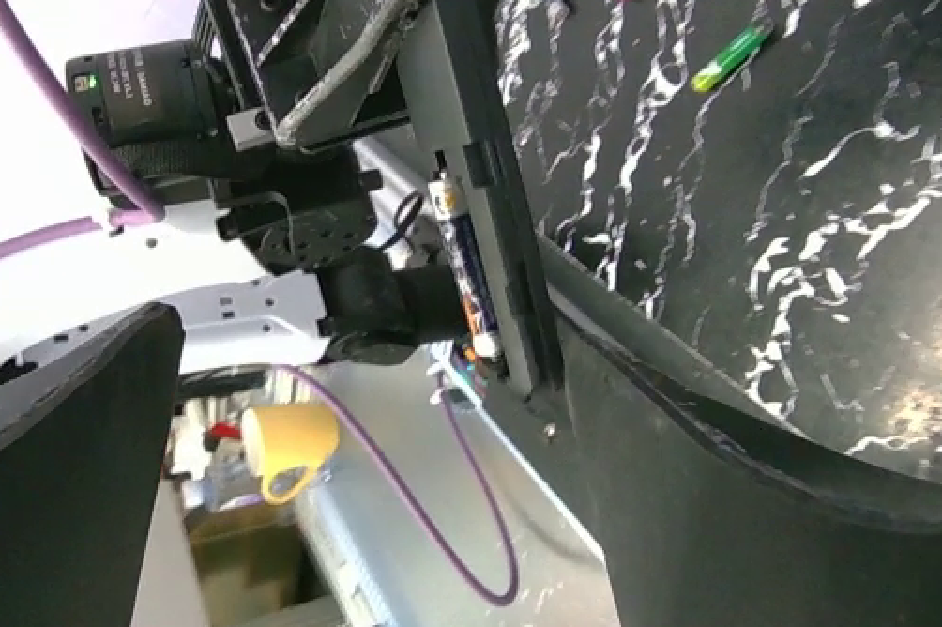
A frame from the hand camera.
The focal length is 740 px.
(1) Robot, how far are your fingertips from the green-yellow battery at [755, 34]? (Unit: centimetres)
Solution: 30.8
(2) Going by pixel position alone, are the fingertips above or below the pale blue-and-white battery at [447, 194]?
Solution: below
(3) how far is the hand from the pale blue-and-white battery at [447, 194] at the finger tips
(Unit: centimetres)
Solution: 3.9
